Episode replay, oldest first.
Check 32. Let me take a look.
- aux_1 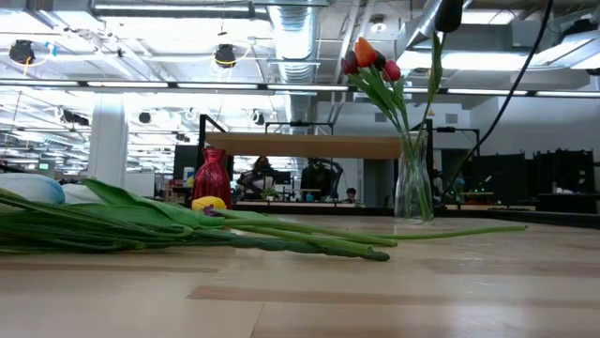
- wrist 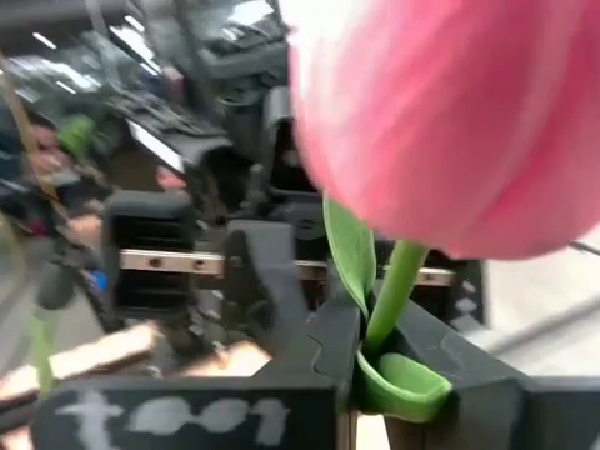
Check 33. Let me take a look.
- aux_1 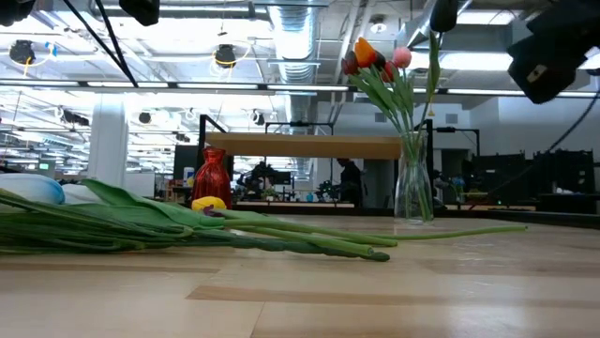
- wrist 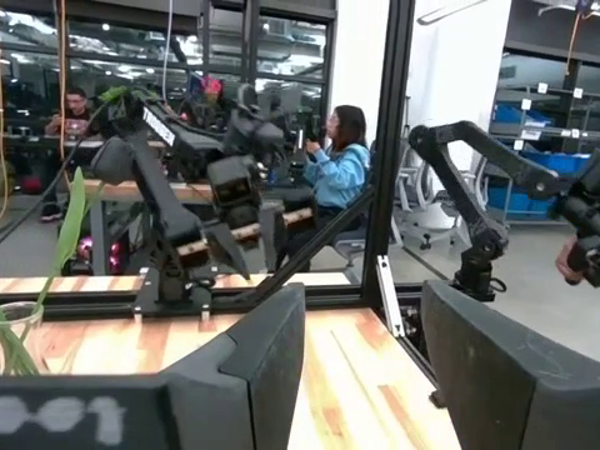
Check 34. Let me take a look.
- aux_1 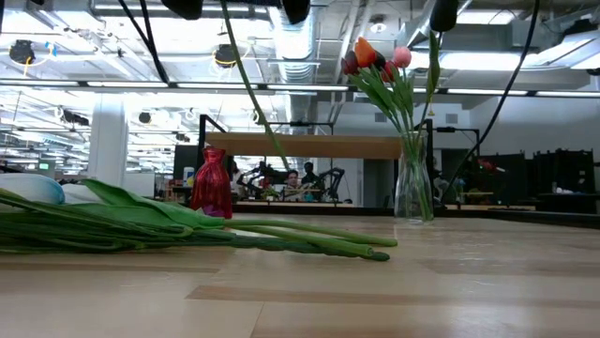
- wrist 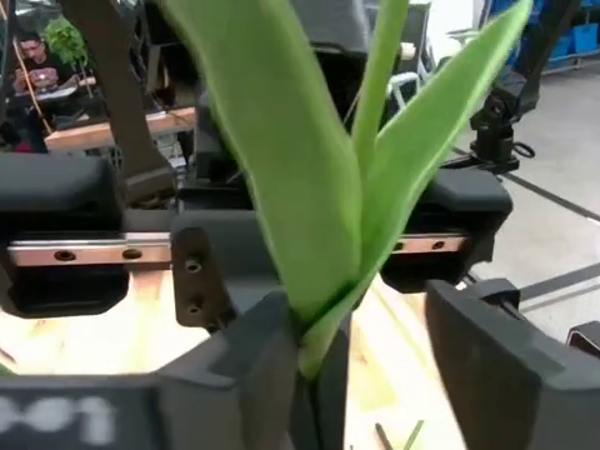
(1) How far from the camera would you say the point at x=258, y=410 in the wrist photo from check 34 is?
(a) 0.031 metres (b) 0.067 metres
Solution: b
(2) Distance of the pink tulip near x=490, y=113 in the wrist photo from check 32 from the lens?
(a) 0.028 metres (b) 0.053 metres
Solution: b
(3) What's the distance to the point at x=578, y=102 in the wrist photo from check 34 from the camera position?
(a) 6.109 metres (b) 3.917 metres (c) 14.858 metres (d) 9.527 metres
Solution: b
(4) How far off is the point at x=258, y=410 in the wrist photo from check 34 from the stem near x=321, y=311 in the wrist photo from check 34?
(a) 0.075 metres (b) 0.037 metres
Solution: b
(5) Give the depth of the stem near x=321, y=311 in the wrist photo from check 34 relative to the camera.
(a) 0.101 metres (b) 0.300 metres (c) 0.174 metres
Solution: a
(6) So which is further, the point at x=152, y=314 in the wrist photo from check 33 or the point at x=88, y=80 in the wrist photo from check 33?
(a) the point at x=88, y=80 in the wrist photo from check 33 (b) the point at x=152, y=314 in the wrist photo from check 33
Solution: a
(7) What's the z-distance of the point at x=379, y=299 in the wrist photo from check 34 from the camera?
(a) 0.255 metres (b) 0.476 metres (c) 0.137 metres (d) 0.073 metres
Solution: b
